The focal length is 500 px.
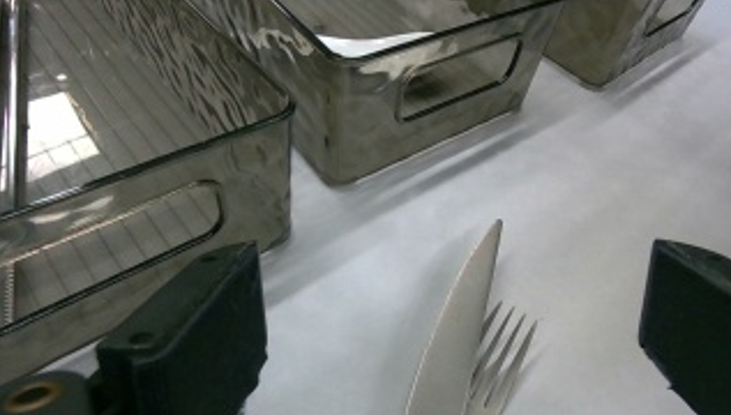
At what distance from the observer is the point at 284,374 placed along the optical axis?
0.195 m

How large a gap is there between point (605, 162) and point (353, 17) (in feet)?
0.660

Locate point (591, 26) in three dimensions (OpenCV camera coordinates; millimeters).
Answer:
(150, -120, 323)

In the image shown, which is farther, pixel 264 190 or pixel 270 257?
pixel 270 257

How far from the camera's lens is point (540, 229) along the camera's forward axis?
10.04 inches

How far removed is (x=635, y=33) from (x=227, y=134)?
0.283 meters

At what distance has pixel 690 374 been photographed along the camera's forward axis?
0.077 meters

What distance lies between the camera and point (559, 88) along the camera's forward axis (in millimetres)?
340

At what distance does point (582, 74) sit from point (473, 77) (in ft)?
0.268

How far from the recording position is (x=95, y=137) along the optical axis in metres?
0.266

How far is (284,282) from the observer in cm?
22.3

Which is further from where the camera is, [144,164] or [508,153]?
[508,153]

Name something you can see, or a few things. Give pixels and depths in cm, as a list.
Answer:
- knife [450,372]: 18.1 cm
- fork [494,374]: 20.1 cm

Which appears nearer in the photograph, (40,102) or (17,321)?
(17,321)

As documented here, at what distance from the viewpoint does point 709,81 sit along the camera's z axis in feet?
1.216

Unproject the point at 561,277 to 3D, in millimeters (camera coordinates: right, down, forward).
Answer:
(96, 34, 236)

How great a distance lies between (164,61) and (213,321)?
0.243 meters

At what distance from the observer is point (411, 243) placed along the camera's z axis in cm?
24.2
